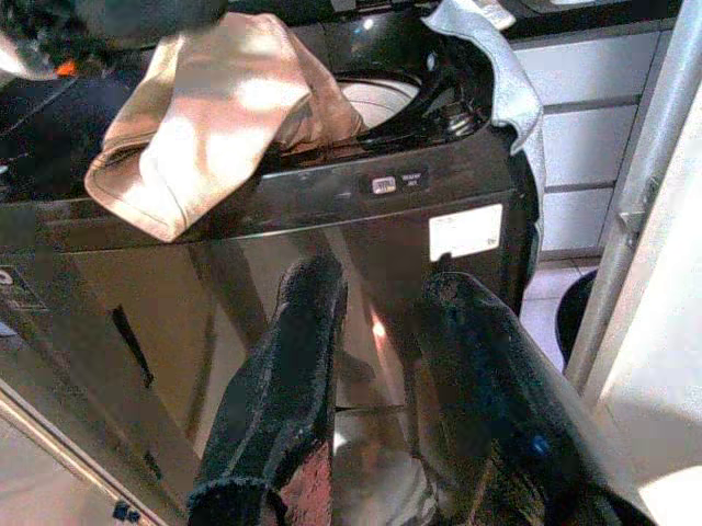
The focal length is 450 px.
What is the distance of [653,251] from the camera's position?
0.984 ft

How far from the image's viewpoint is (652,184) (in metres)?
0.293

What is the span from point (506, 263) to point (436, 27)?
264 millimetres

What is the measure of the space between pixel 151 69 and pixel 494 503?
39.4 cm

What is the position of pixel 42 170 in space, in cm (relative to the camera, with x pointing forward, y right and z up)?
(42.8, -29.9, 8.5)

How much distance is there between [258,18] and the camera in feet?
1.126

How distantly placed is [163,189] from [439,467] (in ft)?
1.964

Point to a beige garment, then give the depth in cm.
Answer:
(207,109), 30.8 cm

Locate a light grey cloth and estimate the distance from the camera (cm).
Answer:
[500, 66], 34.8 cm

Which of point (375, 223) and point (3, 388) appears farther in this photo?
point (3, 388)

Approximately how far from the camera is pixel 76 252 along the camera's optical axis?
0.409 m

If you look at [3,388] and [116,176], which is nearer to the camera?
[116,176]

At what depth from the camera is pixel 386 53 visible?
0.631 metres

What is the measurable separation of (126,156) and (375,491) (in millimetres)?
647

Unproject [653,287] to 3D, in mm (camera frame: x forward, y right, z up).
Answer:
(314, 220, -22)

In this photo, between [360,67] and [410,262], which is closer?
[410,262]

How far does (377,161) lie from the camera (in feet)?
1.133

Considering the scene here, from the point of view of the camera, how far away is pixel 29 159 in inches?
17.71

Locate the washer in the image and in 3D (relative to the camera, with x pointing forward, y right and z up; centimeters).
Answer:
(329, 218), at (37.0, -1.6, 3.3)

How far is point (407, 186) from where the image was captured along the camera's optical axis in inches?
14.02
